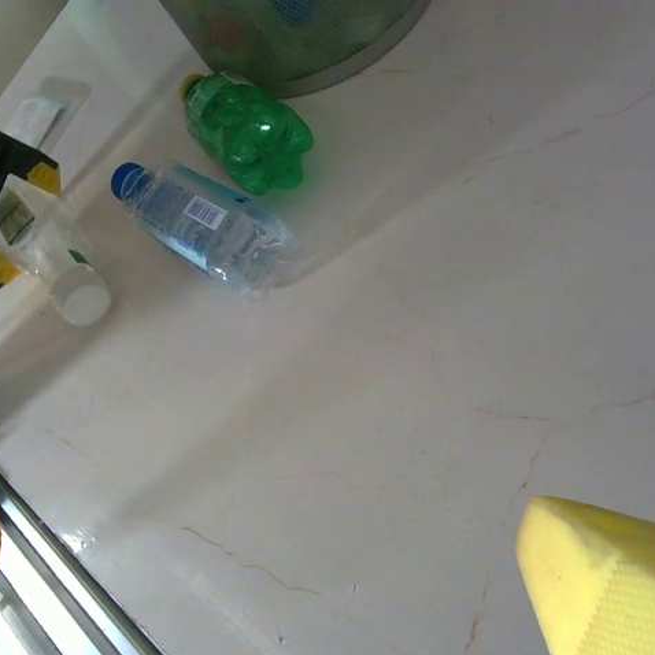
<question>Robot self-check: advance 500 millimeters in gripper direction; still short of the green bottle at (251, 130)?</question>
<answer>No.</answer>
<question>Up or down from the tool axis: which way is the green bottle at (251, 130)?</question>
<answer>Up.</answer>
